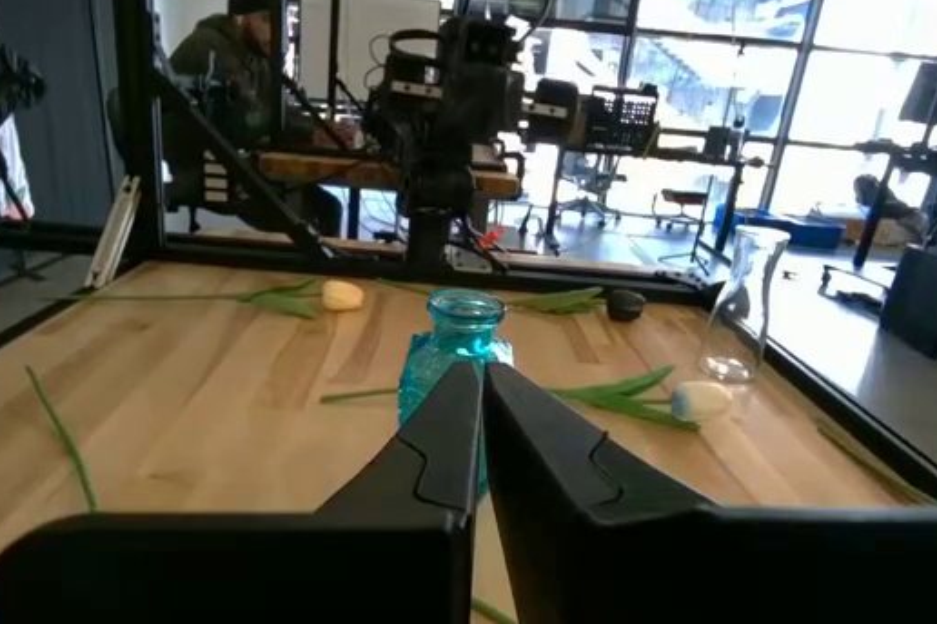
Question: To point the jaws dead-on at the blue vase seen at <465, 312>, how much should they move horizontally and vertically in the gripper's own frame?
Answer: Aligning the claw with the blue vase seen at <465, 312> in gripper coordinates takes 6 mm to the right and 74 mm down.

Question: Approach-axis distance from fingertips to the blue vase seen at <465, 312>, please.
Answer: Measured along the approach axis, the fingertips are short of the blue vase seen at <465, 312> by 215 mm.

